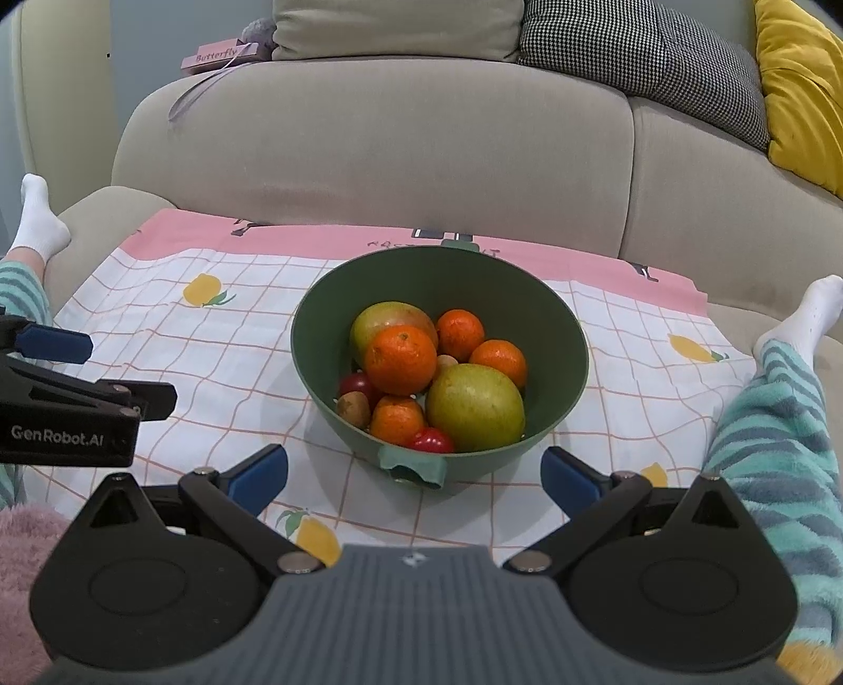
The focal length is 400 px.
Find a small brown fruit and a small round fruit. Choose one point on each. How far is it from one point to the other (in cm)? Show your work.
Small brown fruit: at (352, 408), depth ~ 25.2 cm
Small round fruit: at (461, 331), depth ~ 31.1 cm
Difference in the image plane ~ 9.3 cm
Depth difference = 31.1 - 25.2 = 5.9 cm
Distance = sqrt(difference in the image plane**2 + depth difference**2) = sqrt(9.3**2 + 5.9**2) = 11.0 cm
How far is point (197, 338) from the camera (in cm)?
34.5
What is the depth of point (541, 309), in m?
0.292
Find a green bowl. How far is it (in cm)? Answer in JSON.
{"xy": [443, 276], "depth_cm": 32.7}
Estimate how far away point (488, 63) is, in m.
0.476
